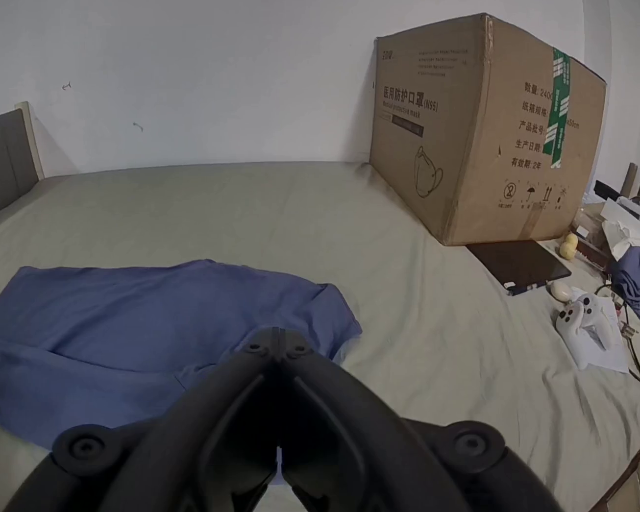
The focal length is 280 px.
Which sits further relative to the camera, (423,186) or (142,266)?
(423,186)

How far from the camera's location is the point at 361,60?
33.54 inches

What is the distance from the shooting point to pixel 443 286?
0.485 meters

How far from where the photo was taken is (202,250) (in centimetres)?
51.6

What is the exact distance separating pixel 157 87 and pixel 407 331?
3.548 ft

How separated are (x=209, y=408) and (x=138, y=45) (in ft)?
3.795

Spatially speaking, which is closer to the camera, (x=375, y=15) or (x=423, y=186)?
(x=423, y=186)

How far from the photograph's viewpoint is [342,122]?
98.4cm

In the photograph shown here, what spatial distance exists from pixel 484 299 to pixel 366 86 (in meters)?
0.851

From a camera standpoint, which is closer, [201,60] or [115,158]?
[201,60]

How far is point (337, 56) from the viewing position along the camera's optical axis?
830 millimetres

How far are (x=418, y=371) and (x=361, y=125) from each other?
3.050 feet

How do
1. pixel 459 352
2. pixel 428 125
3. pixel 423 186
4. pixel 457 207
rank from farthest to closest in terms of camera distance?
pixel 423 186 → pixel 428 125 → pixel 457 207 → pixel 459 352

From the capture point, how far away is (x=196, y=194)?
2.370 feet

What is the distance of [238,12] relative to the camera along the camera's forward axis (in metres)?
0.672

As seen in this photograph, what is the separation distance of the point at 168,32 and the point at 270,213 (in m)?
0.780

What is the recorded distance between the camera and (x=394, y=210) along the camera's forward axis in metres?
0.726

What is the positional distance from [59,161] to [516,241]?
173.4 cm

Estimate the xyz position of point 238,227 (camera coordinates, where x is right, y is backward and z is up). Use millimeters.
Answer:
(-180, -597, 62)

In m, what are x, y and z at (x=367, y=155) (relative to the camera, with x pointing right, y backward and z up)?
(0.202, -1.083, 0.402)

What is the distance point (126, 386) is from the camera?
0.267m

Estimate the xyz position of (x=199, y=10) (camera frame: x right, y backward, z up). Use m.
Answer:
(-0.386, -0.633, 0.839)

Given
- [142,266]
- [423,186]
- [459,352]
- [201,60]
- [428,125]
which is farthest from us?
[201,60]
